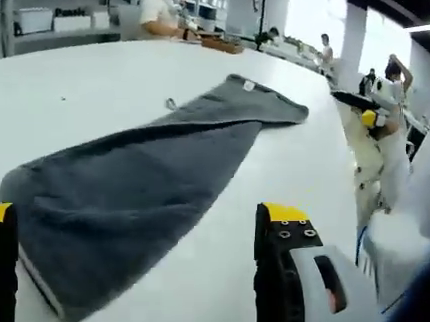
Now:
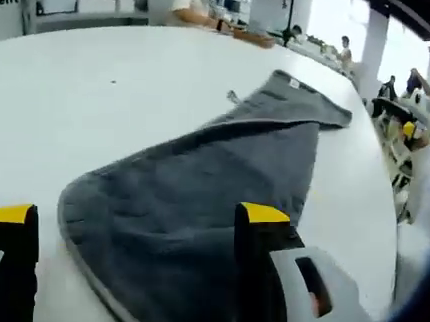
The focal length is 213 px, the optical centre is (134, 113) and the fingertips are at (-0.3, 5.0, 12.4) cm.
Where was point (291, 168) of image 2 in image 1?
[210, 165]
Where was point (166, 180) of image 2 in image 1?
[81, 172]
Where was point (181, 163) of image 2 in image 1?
[93, 160]
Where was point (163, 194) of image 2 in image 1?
[77, 182]
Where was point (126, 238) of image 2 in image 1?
[42, 213]
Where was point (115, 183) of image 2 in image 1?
[41, 173]
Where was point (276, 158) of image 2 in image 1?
[194, 156]
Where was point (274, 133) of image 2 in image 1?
[197, 134]
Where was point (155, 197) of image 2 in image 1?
[71, 184]
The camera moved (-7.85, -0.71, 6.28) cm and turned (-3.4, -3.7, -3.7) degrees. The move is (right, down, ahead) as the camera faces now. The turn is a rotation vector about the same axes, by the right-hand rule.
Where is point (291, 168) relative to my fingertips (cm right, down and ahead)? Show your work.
Same point in image 1: (210, 165)
Lens distortion: too large to triangulate
Estimated depth ~ 20.5 cm
Right of the camera ~ 19.5 cm
Down from the camera ~ 6.8 cm
From the fingertips = (right, down, depth) - fingertips = (19.5, 6.8, 20.5) - (-0.3, 5.0, 12.4) = (19.8, 1.8, 8.1) cm
Is that point where the fingertips would close? no
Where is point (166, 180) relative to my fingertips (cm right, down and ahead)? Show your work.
Same point in image 1: (81, 172)
Lens distortion: small
Corrected for the turn = (81, 172) rotated by (3.4, 3.7, 3.7) degrees = (93, 155)
Disparity in x = 93 - 166 = -73 px
Pixels from centre = 93 - 134 = -41 px
Depth = (focal length * move right - pixels from centre * move ahead) / disparity = (213 * (-7.85) - (-41) * 6.28) / (-73) = (-1672.05 - (-257.48)) / (-73) = -1414.57 / (-73) = 19.4 cm
Right of the camera ~ 3.0 cm
Down from the camera ~ 6.3 cm
From the fingertips = (right, down, depth) - fingertips = (3.0, 6.3, 19.4) - (-0.3, 5.0, 12.4) = (3.3, 1.3, 7.0) cm
Is that point where the fingertips would close? no
